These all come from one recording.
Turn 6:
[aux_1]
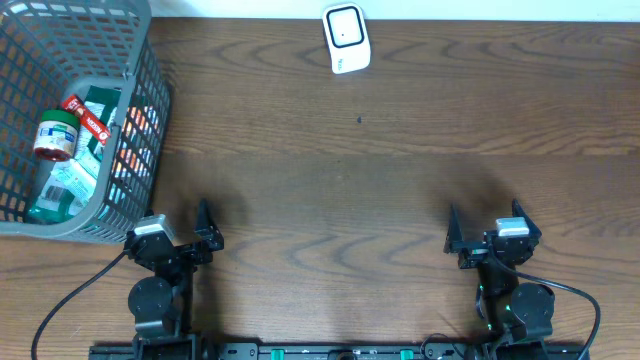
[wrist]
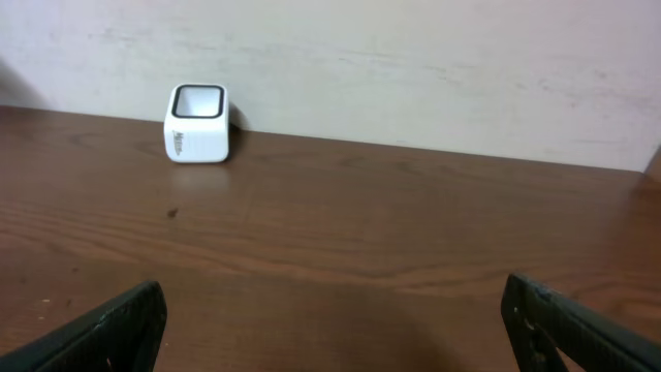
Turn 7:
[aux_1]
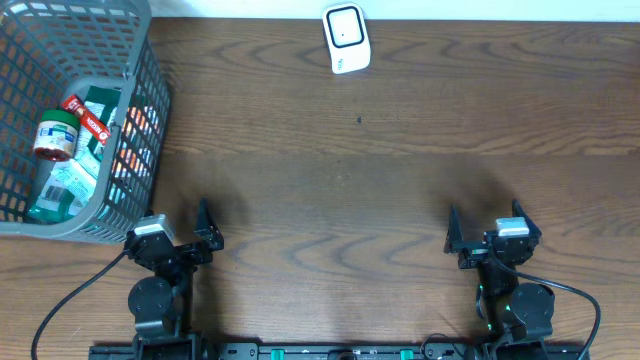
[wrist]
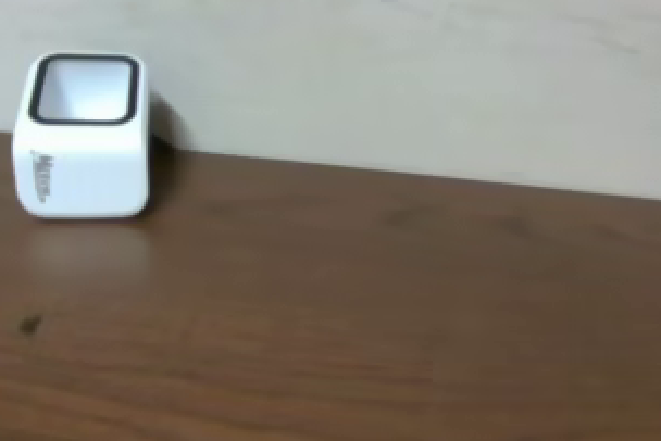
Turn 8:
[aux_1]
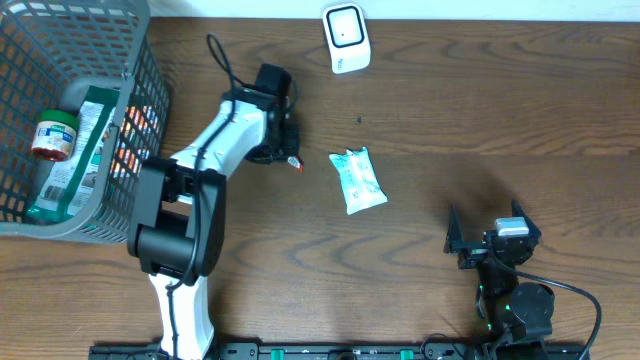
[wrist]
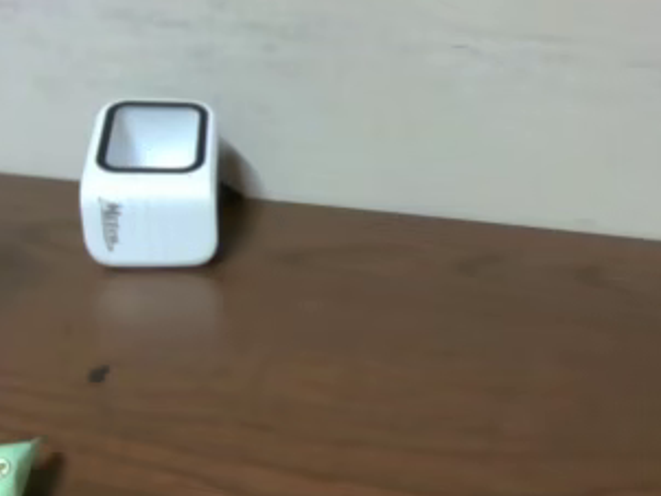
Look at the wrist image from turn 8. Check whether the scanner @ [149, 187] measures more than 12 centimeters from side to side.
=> no
